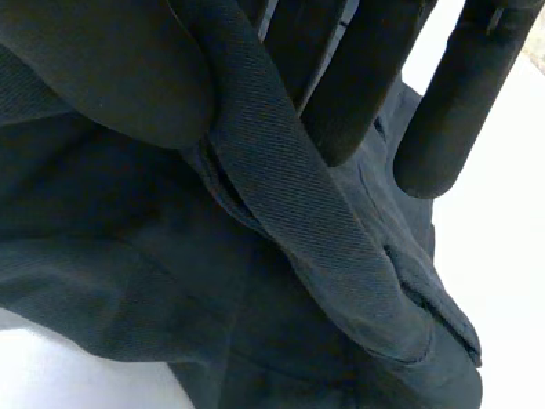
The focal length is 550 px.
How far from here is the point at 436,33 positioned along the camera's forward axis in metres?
0.53

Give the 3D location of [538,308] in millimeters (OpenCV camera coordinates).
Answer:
(141, 55, 293)

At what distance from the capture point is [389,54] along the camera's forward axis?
0.13 meters

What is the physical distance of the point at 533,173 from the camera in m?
0.42

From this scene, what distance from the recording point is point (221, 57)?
0.281ft

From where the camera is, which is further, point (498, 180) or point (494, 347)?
point (498, 180)

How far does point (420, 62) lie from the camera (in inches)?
17.42

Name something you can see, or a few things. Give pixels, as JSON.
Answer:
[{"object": "dark garment", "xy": [87, 254]}]

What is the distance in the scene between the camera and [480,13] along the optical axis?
0.377 feet

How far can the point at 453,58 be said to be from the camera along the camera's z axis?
12.0 centimetres

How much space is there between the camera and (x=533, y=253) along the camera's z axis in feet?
1.08

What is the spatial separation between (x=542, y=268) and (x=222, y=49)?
0.30 m

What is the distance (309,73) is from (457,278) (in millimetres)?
170

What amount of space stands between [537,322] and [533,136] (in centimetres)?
24.7

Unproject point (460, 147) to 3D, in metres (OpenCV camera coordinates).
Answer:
(0.043, -0.013, 0.125)
